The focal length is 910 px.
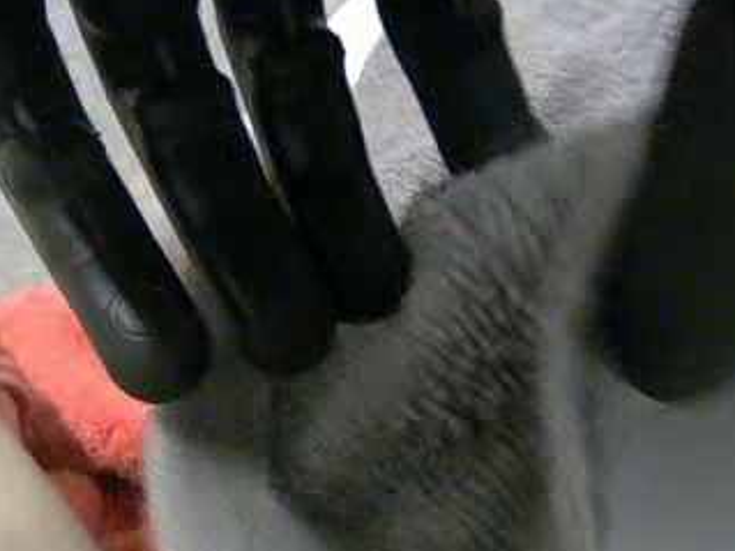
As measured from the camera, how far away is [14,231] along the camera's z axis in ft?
1.929

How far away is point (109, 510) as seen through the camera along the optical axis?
0.222m

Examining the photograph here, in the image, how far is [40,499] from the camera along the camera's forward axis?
16.1 cm

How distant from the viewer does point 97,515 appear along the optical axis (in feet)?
0.715

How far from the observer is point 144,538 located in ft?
0.711
